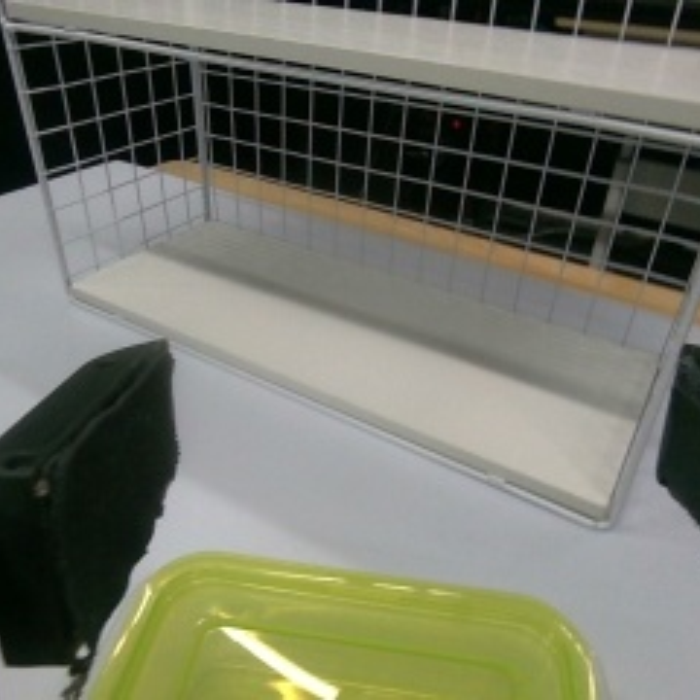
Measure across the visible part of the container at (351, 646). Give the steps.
Real span ≈ 14.7 cm
Opposite edges: (123, 625), (573, 625)
Span in pixels = 573 − 123 = 450 px
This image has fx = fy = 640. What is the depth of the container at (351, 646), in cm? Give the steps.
Distance from the camera = focal length × real span / span in pixels = 640 × 14.7 / 450 = 20.9 cm
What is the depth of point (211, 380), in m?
0.40
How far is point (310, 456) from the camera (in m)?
0.35
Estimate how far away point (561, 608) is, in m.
0.27
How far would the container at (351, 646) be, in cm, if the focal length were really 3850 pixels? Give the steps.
Distance from the camera = focal length × real span / span in pixels = 3850 × 14.7 / 450 = 125.8 cm
